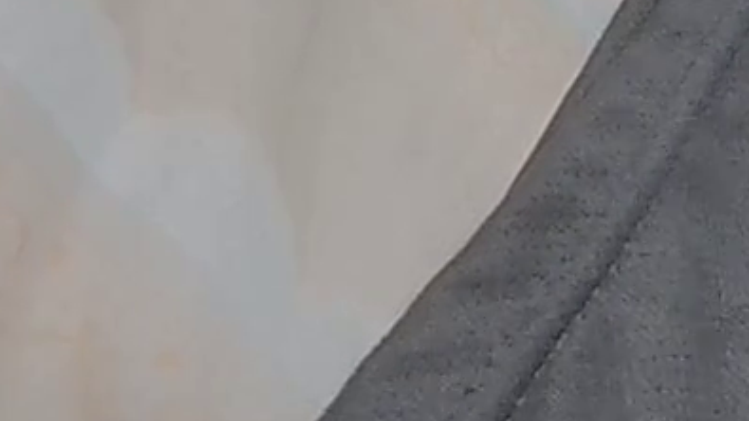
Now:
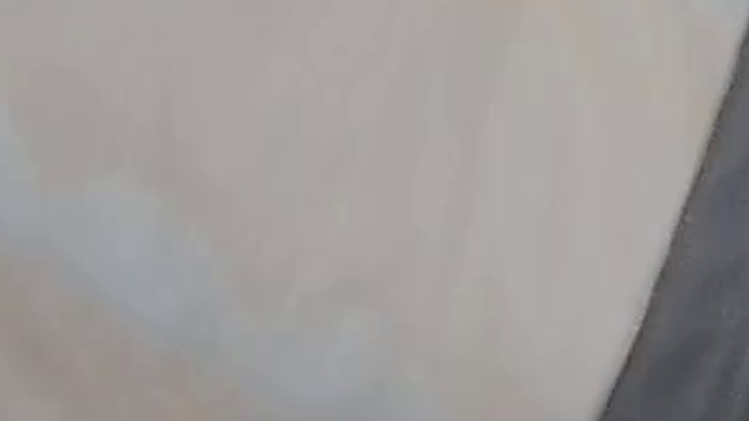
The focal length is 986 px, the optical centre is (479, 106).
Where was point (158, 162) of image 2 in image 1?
out of view
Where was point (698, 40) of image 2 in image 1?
out of view
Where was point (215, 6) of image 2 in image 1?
out of view
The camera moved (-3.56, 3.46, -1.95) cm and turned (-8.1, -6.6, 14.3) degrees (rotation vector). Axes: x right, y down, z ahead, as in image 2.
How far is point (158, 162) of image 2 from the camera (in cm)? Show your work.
In image 1: out of view, so can't triangulate
Depth ≈ 11.0 cm
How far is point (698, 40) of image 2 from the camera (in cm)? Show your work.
In image 1: out of view, so can't triangulate
Depth ≈ 12.4 cm
